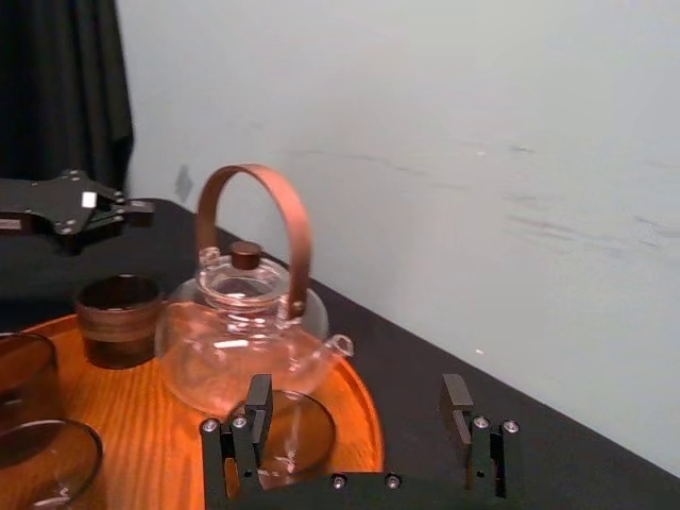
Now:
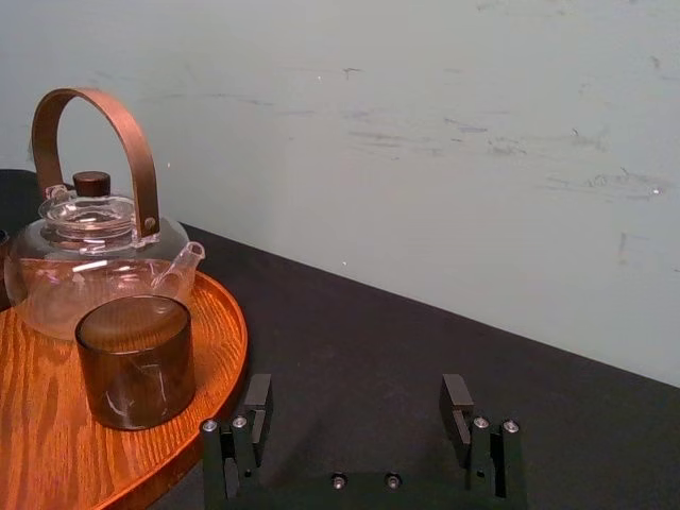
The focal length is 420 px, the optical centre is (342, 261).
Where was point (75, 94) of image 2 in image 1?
[242, 170]
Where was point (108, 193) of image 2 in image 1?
[258, 265]
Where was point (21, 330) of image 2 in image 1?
[161, 390]
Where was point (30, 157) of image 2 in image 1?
[178, 192]
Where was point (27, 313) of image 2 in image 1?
[168, 375]
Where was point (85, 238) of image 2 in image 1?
[232, 312]
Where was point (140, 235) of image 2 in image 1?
[287, 318]
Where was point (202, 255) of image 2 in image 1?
[347, 351]
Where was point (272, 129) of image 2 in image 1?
[418, 199]
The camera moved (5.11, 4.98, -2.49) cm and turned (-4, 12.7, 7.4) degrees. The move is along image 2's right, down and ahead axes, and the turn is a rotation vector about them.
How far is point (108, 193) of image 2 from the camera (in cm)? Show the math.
In image 1: (258, 265)
Lens distortion: small
With the camera's turn undone = (258, 265) rotated by (4, -12.7, -7.4) degrees = (154, 253)
Disparity in y = 253 - 193 = 60 px
Pixels from centre = 253 - 261 = -8 px
Depth = (focal length × move down - pixels from centre × move ahead) / disparity = (420 × 4.98 - (-8) × (-2.49)) / 60 = (2091.6 - 19.92) / 60 = 2071.68 / 60 = 34.5 cm
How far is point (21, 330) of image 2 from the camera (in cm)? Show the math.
In image 1: (161, 390)
Lens distortion: small
With the camera's turn undone = (161, 390) rotated by (4, -12.7, -7.4) degrees = (62, 403)
Disparity in y = 403 - 330 = 73 px
Pixels from centre = 403 - 261 = 142 px
Depth = (focal length × move down - pixels from centre × move ahead) / disparity = (420 × 4.98 - 142 × (-2.49)) / 73 = (2091.6 - (-353.58)) / 73 = 2445.18 / 73 = 33.5 cm
